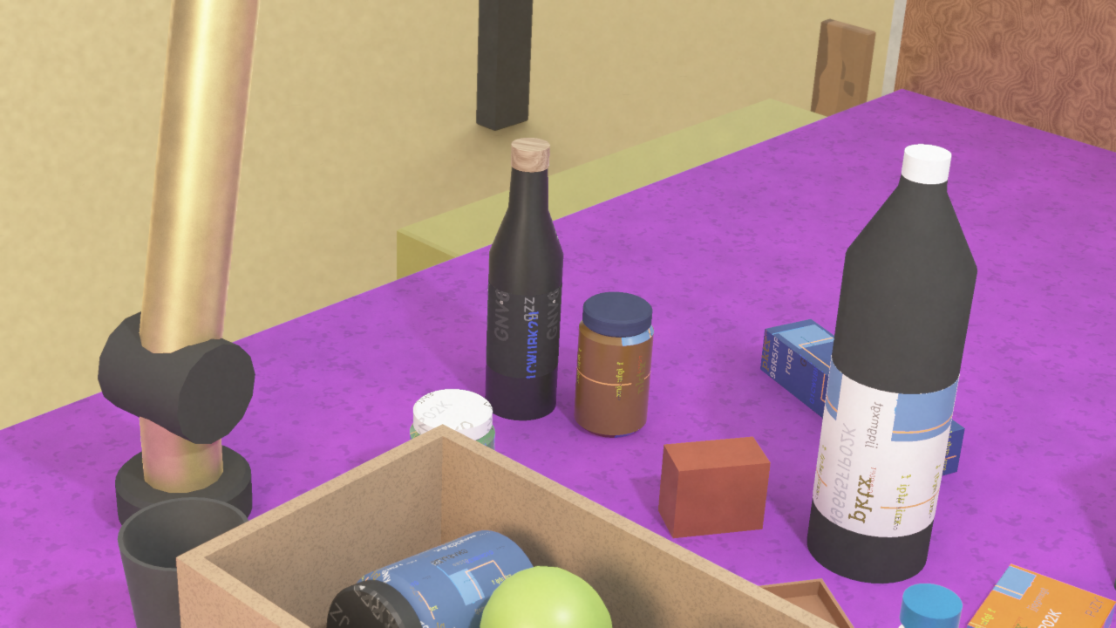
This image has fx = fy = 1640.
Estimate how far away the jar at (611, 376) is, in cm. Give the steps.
Actual size: about 11.8 cm
Edge pixels: (607, 437), (619, 292)
Size in pixels = sqrt((619 - 607)^2 + (437 - 292)^2) = 145 px
Distance = focal length * actual size / size in pixels = 1640 * 11.8 / 145 = 133.5 cm
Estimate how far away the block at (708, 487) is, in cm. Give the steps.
Actual size: about 8.0 cm
Edge pixels: (659, 492), (767, 482)
Size in pixels = sqrt((767 - 659)^2 + (492 - 482)^2) = 108 px
Distance = focal length * actual size / size in pixels = 1640 * 8.0 / 108 = 121.5 cm
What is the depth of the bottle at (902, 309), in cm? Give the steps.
Actual size: about 31.7 cm
Edge pixels: (856, 580), (931, 146)
Size in pixels = sqrt((931 - 856)^2 + (580 - 146)^2) = 440 px
Distance = focal length * actual size / size in pixels = 1640 * 31.7 / 440 = 118.2 cm
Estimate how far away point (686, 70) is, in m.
4.955
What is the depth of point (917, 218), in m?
1.066
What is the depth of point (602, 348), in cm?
129.2
